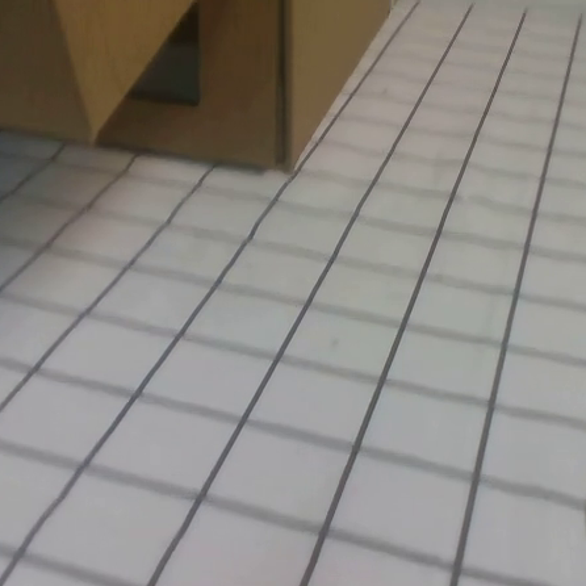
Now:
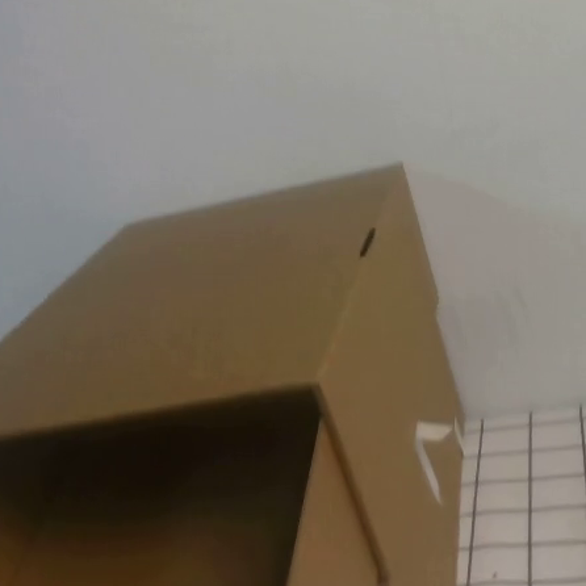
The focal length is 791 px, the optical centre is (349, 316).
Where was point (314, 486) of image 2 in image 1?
out of view
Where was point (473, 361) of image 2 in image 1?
out of view
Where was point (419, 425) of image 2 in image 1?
out of view
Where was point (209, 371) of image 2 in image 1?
out of view
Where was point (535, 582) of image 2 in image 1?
[423, 106]
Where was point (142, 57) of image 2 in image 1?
out of view
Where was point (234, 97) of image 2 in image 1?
out of view
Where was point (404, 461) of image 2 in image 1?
out of view
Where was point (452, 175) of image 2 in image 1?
out of view
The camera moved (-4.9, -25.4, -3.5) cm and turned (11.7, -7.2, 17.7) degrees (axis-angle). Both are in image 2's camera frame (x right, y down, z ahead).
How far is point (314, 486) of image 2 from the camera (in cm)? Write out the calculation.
Match in image 1: out of view, so can't triangulate
Depth by eye ~ 39.3 cm
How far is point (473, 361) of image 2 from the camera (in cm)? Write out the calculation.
Match in image 1: out of view, so can't triangulate
Depth by eye ~ 76.8 cm
